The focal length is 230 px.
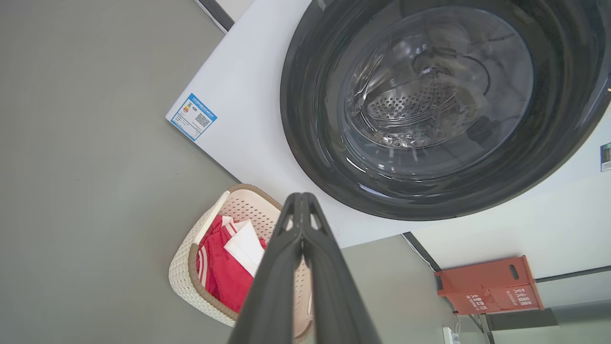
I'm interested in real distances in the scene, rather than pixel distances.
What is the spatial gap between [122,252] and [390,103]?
0.552 m

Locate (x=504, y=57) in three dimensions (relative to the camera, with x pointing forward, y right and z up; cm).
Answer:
(33.2, 29.9, 15.8)

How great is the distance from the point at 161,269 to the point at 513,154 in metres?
0.658

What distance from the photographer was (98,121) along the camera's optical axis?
0.456 meters

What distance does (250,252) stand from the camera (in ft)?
1.515

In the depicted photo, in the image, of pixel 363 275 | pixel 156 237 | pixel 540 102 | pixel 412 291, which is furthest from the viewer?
pixel 412 291

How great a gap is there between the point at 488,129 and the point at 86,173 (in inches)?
28.51

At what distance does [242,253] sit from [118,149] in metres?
0.324

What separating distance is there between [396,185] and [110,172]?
56.4 cm

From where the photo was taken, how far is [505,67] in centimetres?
34.1

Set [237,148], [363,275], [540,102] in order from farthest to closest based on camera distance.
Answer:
[363,275], [237,148], [540,102]

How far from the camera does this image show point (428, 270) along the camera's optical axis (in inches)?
54.55

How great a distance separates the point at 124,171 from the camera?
1.493 feet

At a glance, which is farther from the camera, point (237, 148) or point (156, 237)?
point (237, 148)

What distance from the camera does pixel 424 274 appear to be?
4.345 feet

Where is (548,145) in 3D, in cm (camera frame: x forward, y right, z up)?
(35.6, 39.4, 3.1)

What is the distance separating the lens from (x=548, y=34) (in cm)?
27.7

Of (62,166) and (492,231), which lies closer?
(62,166)

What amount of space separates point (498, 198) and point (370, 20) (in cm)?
39.8

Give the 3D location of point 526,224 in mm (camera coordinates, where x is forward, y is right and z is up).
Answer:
(1069, 1070, -287)

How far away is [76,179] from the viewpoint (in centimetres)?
39.4

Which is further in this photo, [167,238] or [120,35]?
[120,35]

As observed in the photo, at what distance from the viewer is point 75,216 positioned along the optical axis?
1.222 ft
